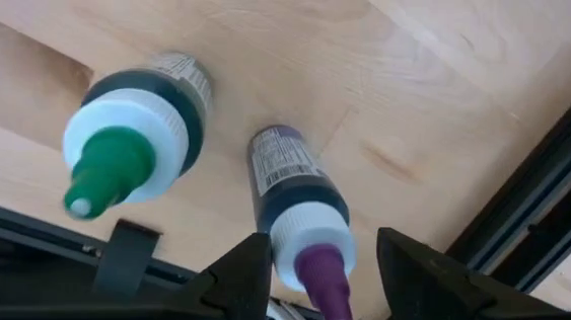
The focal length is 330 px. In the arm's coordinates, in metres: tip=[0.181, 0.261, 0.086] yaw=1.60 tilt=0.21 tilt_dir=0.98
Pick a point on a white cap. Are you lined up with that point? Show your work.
White cap: pixel (312, 238)
Where the gripper would land: (325, 240)
Gap right in the picture: about -0.008 m
Gap up in the picture: about 0.011 m
Picture right, in the arm's axes = (cos(yaw), sin(yaw)) = (cos(1.60), sin(1.60)) = (-0.029, 1.000)
Picture up, in the arm's axes = (-sin(yaw), cos(yaw)) = (-1.000, -0.029)
Move = gap right * picture right + gap up * picture up = -0.008 * (-0.029, 1.000) + 0.011 * (-1.000, -0.029) = (-0.011, -0.008) m
New position = tip + move = (0.181, 0.261) + (-0.011, -0.008) = (0.170, 0.253) m
Length of the move = sqrt((-0.011)^2 + (-0.008)^2) = 0.014 m
Lined up (within 0.02 m)? 0.014 < 0.02, so yes
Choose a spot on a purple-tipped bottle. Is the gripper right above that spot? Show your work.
Purple-tipped bottle: pixel (292, 192)
Where the gripper would land: (325, 240)
Gap right in the picture: about -0.010 m
Gap up in the picture: about 0.015 m
Picture right, in the arm's axes = (cos(yaw), sin(yaw)) = (cos(1.60), sin(1.60)) = (-0.029, 1.000)
Picture up, in the arm's axes = (-sin(yaw), cos(yaw)) = (-1.000, -0.029)
Move = gap right * picture right + gap up * picture up = -0.010 * (-0.029, 1.000) + 0.015 * (-1.000, -0.029) = (-0.015, -0.010) m
New position = tip + move = (0.181, 0.261) + (-0.015, -0.010) = (0.166, 0.251) m
Length of the move = sqrt((-0.015)^2 + (-0.010)^2) = 0.018 m
Lined up (within 0.02 m)? 0.018 < 0.02, so yes
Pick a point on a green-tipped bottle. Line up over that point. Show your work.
Green-tipped bottle: pixel (130, 132)
Where the gripper would land: (325, 240)
Gap right in the picture: about -0.051 m
Gap up in the picture: about 0.043 m
Picture right, in the arm's axes = (cos(yaw), sin(yaw)) = (cos(1.60), sin(1.60)) = (-0.029, 1.000)
Picture up, in the arm's axes = (-sin(yaw), cos(yaw)) = (-1.000, -0.029)
Move = gap right * picture right + gap up * picture up = -0.051 * (-0.029, 1.000) + 0.043 * (-1.000, -0.029) = (-0.042, -0.052) m
New position = tip + move = (0.181, 0.261) + (-0.042, -0.052) = (0.139, 0.209) m
Length of the move = sqrt((-0.042)^2 + (-0.052)^2) = 0.067 m
Lined up before moving (within 0.02 m)? 0.067 >= 0.02, so no
